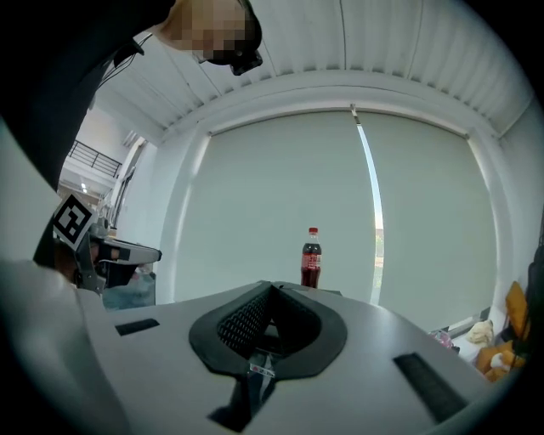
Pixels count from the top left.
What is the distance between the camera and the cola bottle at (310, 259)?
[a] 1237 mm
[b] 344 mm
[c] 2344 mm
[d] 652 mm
[b] 344 mm
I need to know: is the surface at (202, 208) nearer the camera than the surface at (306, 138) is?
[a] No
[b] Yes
[a] No
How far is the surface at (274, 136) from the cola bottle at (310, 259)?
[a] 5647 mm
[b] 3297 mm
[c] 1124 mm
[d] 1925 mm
[c] 1124 mm
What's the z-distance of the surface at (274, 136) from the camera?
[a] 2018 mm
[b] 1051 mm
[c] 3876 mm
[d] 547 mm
[b] 1051 mm
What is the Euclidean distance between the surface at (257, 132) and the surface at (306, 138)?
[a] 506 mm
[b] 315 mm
[a] 506 mm
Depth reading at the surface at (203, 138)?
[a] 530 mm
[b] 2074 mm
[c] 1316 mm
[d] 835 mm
[c] 1316 mm
